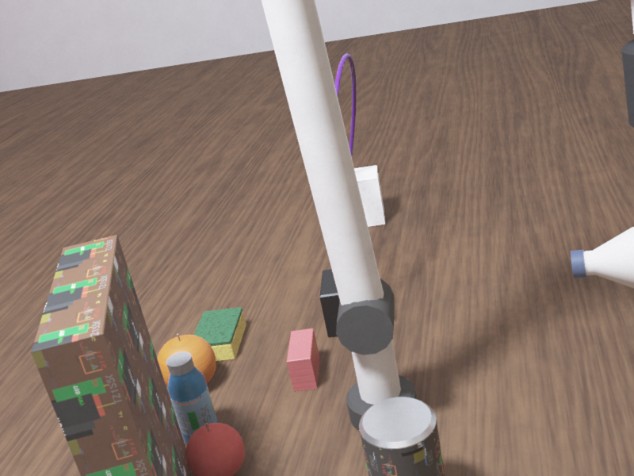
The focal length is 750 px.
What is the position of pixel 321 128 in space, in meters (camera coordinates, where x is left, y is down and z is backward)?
(-0.004, -0.106, -0.731)

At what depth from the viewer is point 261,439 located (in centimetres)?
90.1

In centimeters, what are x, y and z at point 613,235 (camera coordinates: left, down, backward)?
(-47.3, -0.4, -120.1)

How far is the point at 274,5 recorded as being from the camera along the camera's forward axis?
687 mm

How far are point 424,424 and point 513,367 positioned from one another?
27.6cm

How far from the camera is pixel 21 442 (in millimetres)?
987

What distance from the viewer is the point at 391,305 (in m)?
0.834

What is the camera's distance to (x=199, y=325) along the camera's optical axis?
1115 mm

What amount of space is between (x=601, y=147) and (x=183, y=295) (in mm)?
899

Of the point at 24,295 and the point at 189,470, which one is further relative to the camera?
the point at 24,295

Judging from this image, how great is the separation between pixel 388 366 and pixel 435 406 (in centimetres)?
9.6

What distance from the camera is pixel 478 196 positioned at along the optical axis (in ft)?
4.726

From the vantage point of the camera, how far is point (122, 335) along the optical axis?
0.653 meters

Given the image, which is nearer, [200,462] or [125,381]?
[125,381]

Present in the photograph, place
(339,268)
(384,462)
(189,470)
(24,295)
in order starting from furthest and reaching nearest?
(24,295) → (189,470) → (339,268) → (384,462)

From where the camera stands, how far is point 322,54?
713 millimetres

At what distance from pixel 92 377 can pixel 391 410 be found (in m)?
0.292
